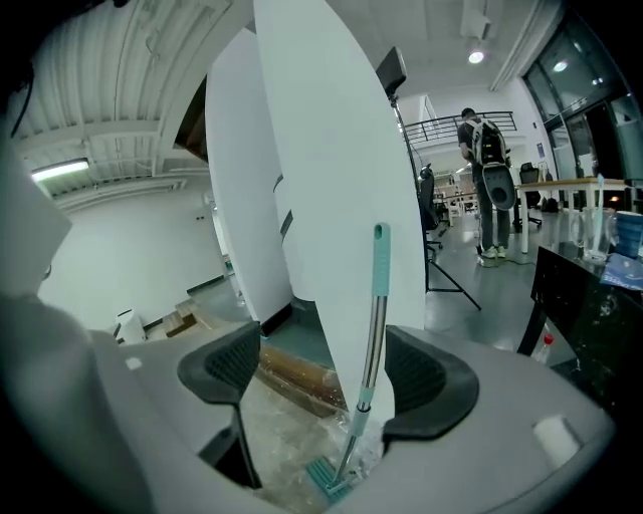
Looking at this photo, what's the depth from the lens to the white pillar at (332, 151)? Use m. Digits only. 0.197
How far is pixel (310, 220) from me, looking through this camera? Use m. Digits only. 0.254
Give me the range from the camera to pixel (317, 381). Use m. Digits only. 0.596
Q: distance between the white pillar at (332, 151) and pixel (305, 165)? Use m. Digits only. 0.051
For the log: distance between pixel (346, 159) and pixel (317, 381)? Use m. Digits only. 0.867
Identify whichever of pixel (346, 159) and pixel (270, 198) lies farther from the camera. pixel (270, 198)
